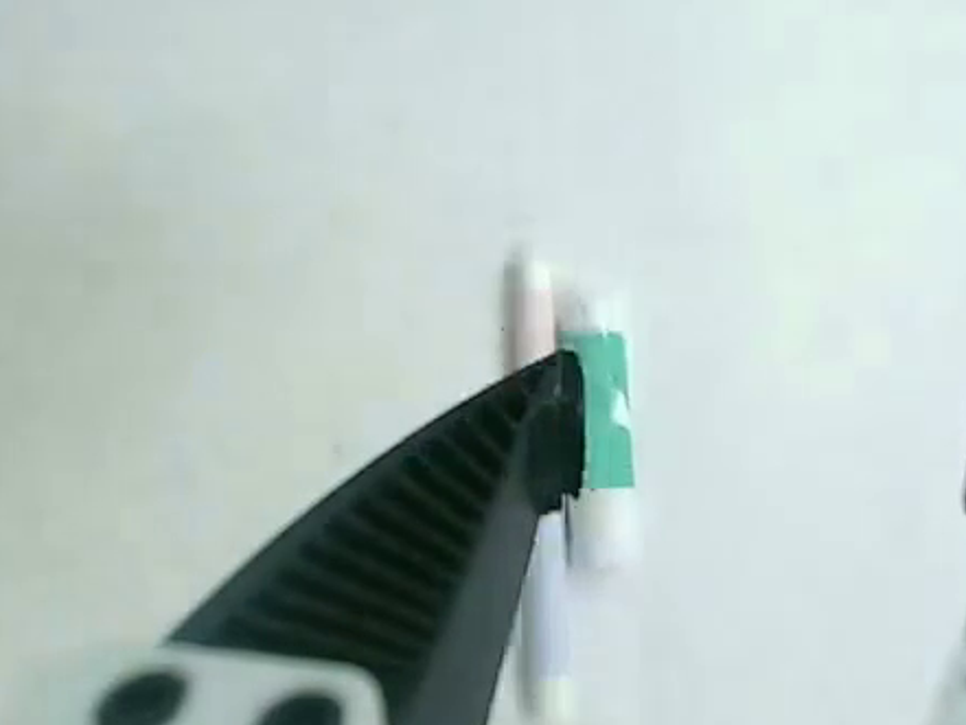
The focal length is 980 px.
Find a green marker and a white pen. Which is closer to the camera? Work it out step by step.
Green marker: pixel (592, 329), depth ≈ 33.8 cm
White pen: pixel (548, 680), depth ≈ 29.8 cm
Compare the depths: 29.8 < 33.8
Answer: white pen
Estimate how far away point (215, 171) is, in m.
0.323
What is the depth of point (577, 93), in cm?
36.4
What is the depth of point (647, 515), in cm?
32.1
